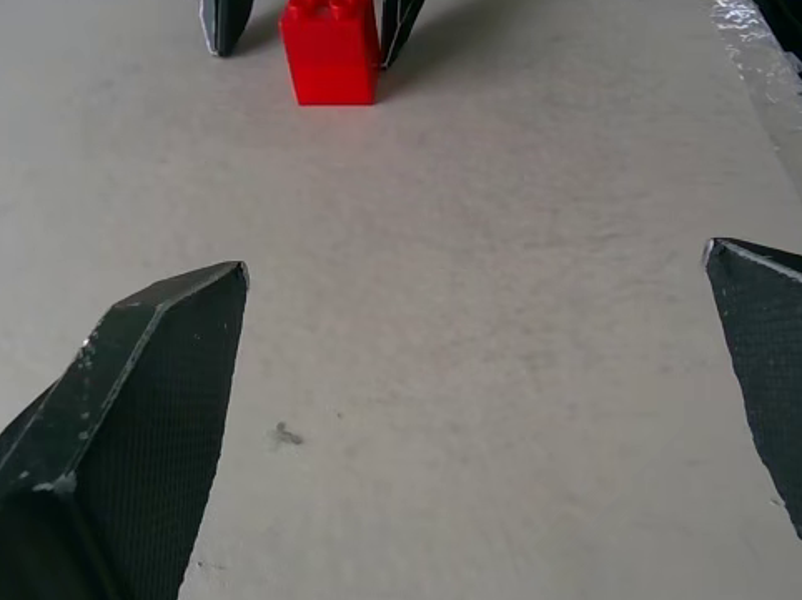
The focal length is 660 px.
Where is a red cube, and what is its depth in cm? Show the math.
Pixel: (330, 20)
Edges: (283, 39), (376, 39)
Size in pixels = 376 - 283 = 93 px
Actual size ≈ 3.5 cm
Depth = focal length · actual size / size in pixels = 660 · 3.5 / 93 = 24.8 cm
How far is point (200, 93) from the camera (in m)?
0.278
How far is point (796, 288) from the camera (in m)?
0.077
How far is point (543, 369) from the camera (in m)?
0.174
